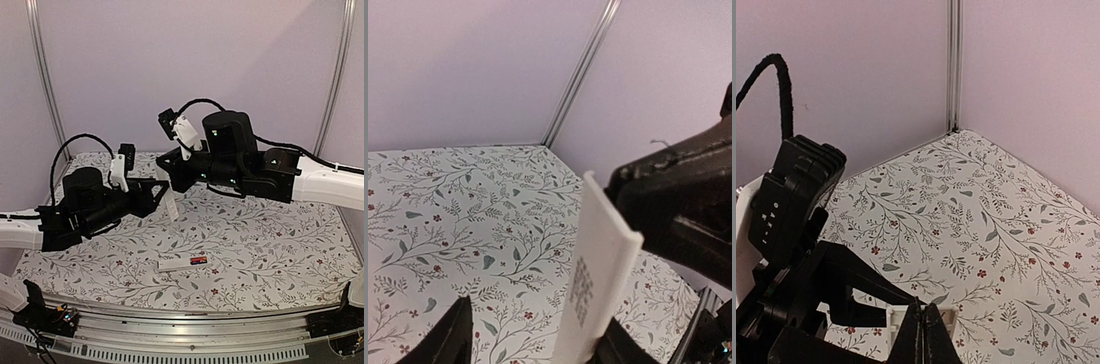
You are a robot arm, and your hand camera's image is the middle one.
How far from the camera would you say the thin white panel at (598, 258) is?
About 6.2cm
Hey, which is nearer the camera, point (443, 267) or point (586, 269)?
Point (586, 269)
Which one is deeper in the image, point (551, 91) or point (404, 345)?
Point (551, 91)
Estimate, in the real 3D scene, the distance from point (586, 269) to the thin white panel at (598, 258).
About 1.0cm
